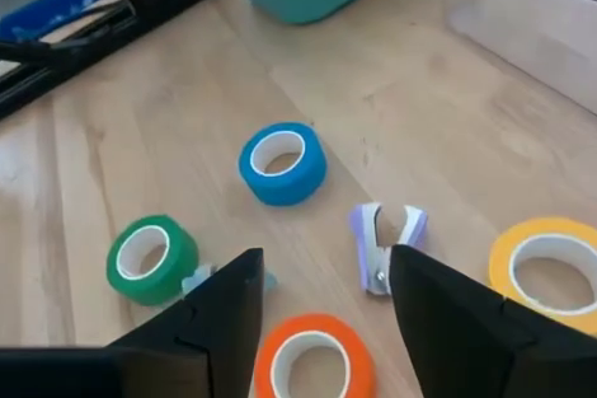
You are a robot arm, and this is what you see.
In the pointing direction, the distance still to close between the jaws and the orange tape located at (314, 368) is 3.5in.
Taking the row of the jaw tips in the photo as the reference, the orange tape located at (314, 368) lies below it.
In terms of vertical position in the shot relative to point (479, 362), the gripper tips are further up.
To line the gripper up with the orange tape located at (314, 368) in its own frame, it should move 0.2in to the right and 4.7in down.
